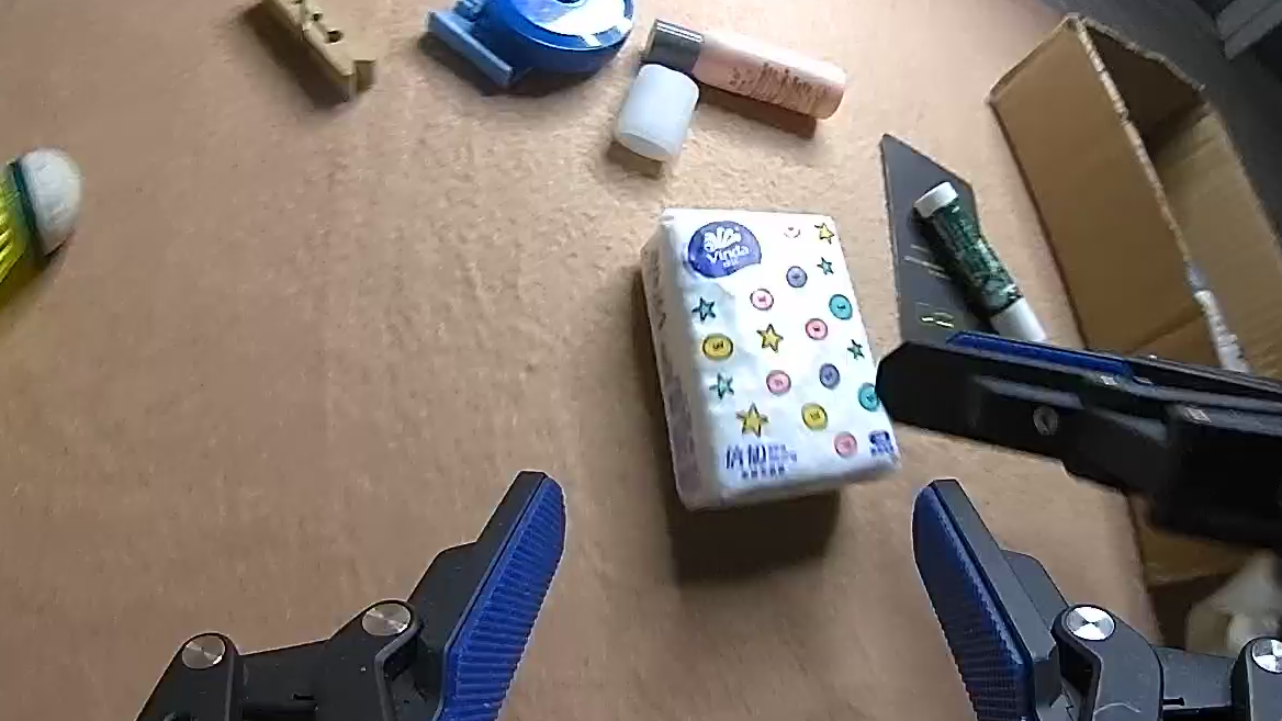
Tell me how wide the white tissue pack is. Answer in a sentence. The span of the white tissue pack from edge to edge is 6 cm.
